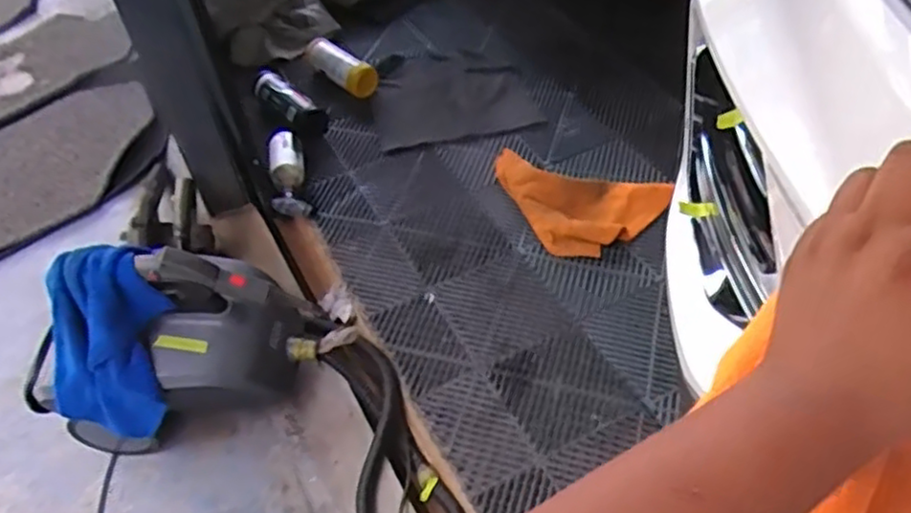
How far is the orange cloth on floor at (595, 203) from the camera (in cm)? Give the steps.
Edge pixels: (494, 166), (670, 202)
Real size ~ 36.2 cm
Size in pixels = sqrt((670 - 494)**2 + (202 - 166)**2) = 180 px
Focal length ~ 700 px
Depth = focal length * real size / size in pixels = 700 * 36.2 / 180 = 140.8 cm
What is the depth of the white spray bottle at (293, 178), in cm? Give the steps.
Edge pixels: (279, 129), (294, 217)
Real size ~ 19.2 cm
Size in pixels = sqrt((294 - 279)**2 + (217 - 129)**2) = 89 px
Depth = focal length * real size / size in pixels = 700 * 19.2 / 89 = 151.0 cm
